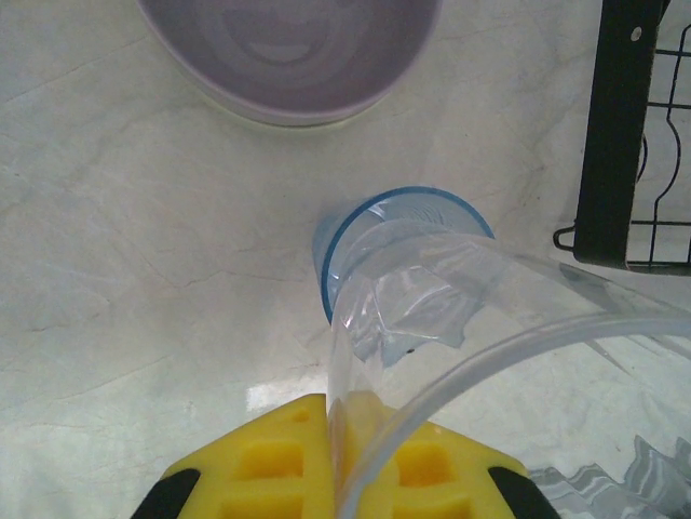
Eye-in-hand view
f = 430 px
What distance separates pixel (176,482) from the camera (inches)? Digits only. 2.3
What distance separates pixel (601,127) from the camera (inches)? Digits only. 11.7
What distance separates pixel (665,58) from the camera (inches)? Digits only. 13.2
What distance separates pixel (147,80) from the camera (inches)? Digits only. 11.1
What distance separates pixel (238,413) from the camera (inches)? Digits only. 12.9
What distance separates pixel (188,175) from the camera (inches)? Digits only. 11.7
